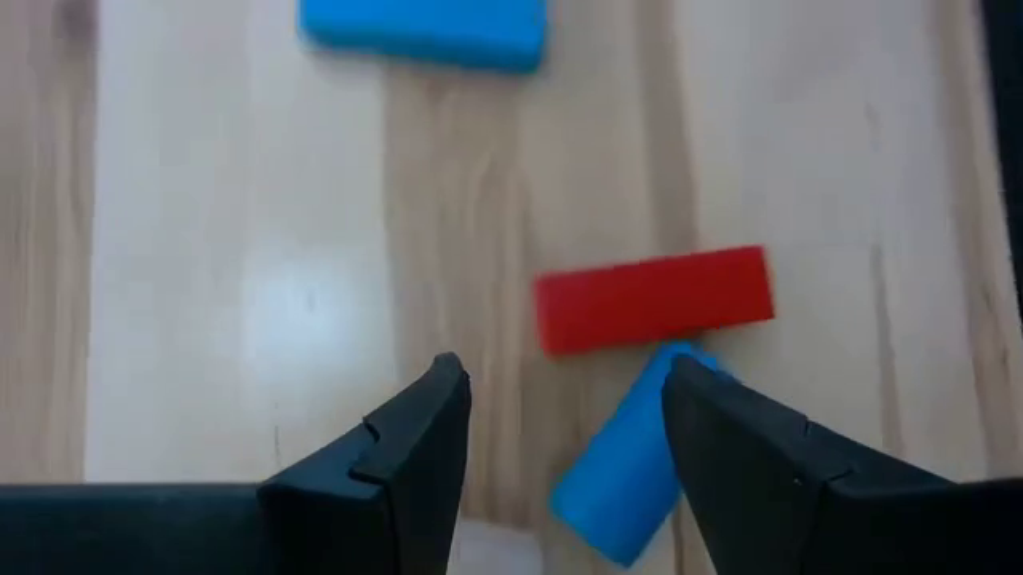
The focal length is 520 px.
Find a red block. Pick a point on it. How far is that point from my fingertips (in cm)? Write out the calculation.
Where the fingertips would meet: at (564, 383), depth ≈ 11.0 cm
Red block: at (665, 297), depth ≈ 16.0 cm
Forward = object depth − fingertip depth = 16.0 − 11.0 = 5.0 cm
Right of the fingertips ≈ 3.6 cm
Down from the fingertips ≈ -1.7 cm
Distance = √(forward² + right² + down²) = √(5.0² + 3.6² + (-1.7)²) = 6.4 cm
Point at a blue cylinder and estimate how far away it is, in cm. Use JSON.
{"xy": [619, 489], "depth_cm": 14.2}
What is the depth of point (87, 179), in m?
0.156
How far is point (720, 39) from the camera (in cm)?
18.9
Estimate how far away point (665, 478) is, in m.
0.143
